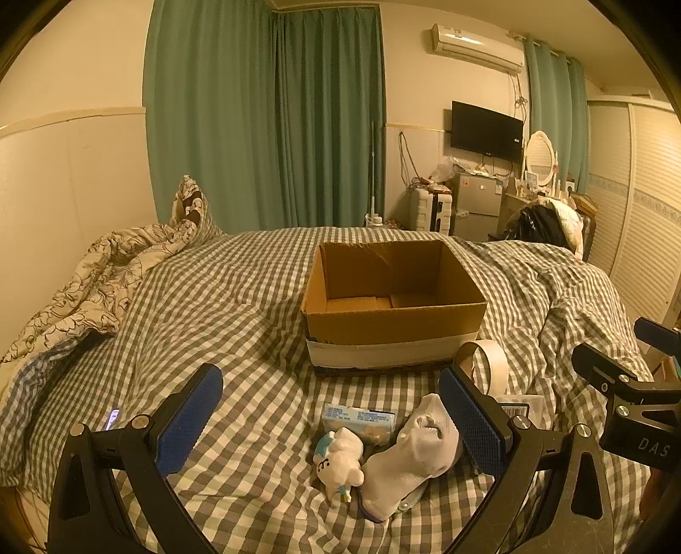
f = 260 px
**Question:** How far does the camera sit from the small white plush toy at pixel column 339, row 462 (metres)?
**Answer:** 0.202 meters

**Question:** How much distance separates the camera from pixel column 447, row 401 (metres)?
**Answer:** 0.095 meters

**Question:** Estimate depth: the white sock at pixel column 414, row 451. Report lengths in metres.
**Answer:** 0.176 meters

**Question:** depth of the blue-white packet at pixel column 358, row 420
Report lengths in metres.
**Answer:** 0.236 meters

**Question:** Tell me: pixel column 455, row 287 or pixel column 281, row 141, which is nearer the camera?
**Answer:** pixel column 455, row 287

